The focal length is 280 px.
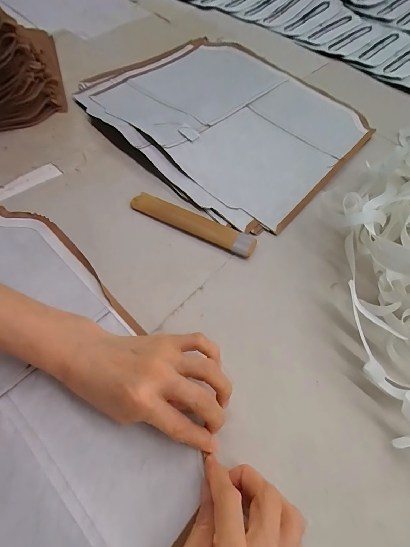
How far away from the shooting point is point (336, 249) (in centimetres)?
33.9

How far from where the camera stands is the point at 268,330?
29.7cm

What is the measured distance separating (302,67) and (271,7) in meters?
0.311

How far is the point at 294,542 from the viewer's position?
184 millimetres

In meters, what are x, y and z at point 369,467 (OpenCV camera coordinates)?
(0.139, 0.164, 0.235)

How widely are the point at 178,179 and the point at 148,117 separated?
0.410 feet

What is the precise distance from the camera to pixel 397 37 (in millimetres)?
636

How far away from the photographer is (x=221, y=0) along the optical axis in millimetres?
748

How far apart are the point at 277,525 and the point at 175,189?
14.11 inches

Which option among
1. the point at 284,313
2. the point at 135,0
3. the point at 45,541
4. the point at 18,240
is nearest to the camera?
the point at 45,541

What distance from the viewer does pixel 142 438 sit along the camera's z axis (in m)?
0.245

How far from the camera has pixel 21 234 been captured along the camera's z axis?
34.9cm

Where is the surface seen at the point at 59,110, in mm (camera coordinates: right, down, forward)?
(-247, -279, 482)

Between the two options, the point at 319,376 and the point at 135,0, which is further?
the point at 135,0

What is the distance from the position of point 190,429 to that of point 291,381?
0.364 feet

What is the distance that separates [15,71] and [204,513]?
615 millimetres

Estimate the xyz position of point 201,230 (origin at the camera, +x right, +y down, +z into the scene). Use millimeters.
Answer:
(-4, -55, 358)

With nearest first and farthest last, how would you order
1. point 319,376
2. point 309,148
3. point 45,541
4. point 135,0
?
point 45,541 < point 319,376 < point 309,148 < point 135,0

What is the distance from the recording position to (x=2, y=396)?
0.255 metres

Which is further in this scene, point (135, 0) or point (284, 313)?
point (135, 0)

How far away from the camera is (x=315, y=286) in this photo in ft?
1.053

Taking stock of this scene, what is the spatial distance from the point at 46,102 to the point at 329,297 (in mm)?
540

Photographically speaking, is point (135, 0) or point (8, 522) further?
point (135, 0)
